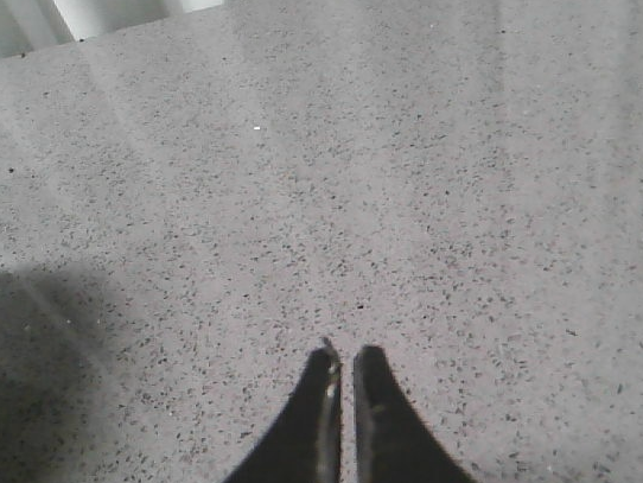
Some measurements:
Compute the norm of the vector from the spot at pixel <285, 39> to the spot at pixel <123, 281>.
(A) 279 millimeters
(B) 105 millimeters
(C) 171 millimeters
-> A
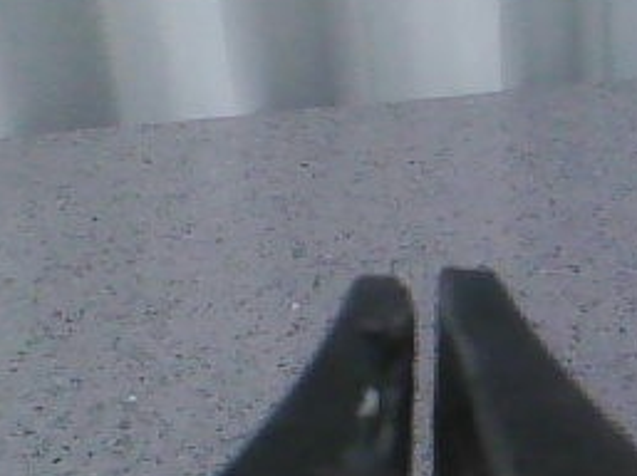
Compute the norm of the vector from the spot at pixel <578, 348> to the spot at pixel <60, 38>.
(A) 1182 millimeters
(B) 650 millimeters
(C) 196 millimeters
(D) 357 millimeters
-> D
